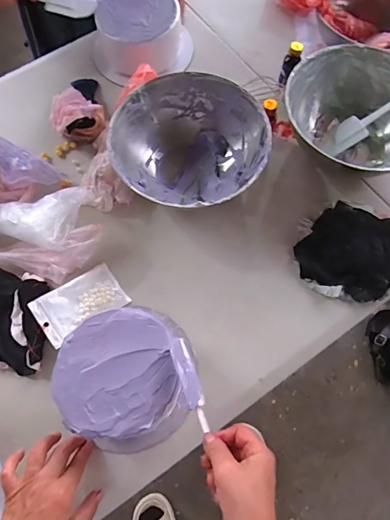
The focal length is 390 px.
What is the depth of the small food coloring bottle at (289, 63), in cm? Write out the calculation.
Edges: (300, 42), (281, 86)
Actual span ≈ 8.6 cm
Apparent span = √((300 - 281)² + (86 - 42)²) = 48 px
Depth = focal length × actual span / apparent span = 390 × 8.6 / 48 = 69.9 cm
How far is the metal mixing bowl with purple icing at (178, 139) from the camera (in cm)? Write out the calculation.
Edges: (106, 139), (271, 139)
Actual span ≈ 27.2 cm
Apparent span = 271 - 106 = 165 px
Depth = focal length × actual span / apparent span = 390 × 27.2 / 165 = 64.3 cm
